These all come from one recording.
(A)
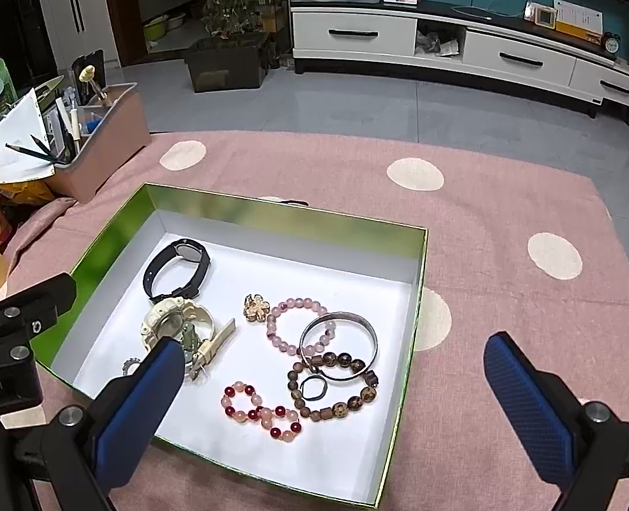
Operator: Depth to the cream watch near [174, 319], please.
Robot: 28.7 centimetres
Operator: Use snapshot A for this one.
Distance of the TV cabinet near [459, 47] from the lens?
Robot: 145.6 centimetres
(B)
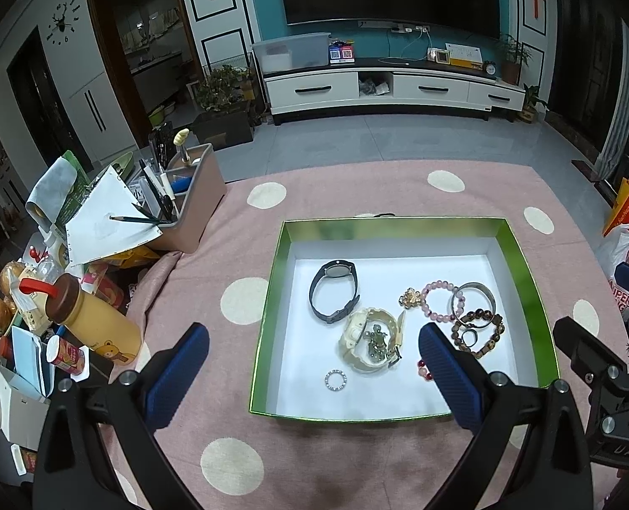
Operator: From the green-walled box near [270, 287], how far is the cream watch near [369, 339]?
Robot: 11.8 centimetres
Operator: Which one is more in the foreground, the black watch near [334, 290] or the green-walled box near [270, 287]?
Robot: the green-walled box
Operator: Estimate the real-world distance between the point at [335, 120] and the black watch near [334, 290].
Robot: 163.0 centimetres
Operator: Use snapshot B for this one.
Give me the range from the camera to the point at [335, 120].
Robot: 161.1 centimetres
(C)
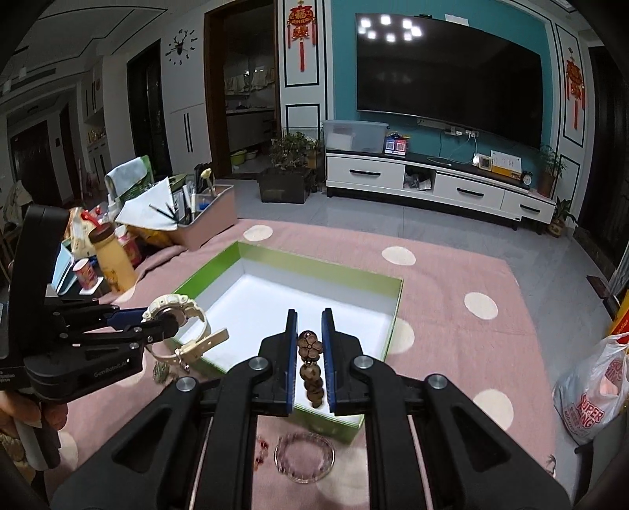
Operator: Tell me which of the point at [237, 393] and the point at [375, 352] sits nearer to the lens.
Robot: the point at [237, 393]
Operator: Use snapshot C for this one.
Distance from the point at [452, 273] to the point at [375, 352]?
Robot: 25.5 centimetres
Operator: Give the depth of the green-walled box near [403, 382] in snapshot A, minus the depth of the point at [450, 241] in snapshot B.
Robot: -9.4 centimetres
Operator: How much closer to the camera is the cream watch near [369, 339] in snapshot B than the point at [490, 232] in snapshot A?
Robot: 10.7 centimetres
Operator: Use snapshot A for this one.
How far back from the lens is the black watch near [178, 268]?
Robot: 35.2 centimetres
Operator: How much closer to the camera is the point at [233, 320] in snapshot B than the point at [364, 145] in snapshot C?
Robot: 132.5 centimetres
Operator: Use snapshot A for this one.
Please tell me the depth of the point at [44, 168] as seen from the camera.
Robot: 38.5 centimetres
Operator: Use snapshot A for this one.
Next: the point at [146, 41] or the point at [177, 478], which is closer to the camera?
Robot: the point at [177, 478]
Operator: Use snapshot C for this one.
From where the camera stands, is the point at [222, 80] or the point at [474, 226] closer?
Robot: the point at [474, 226]
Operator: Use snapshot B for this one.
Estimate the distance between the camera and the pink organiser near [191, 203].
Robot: 36.2 centimetres
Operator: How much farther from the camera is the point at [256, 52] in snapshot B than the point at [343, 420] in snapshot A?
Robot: 97.2 centimetres
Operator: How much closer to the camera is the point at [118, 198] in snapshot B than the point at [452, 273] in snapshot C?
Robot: 9.0 centimetres
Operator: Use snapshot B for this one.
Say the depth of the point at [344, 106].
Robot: 157.6 centimetres
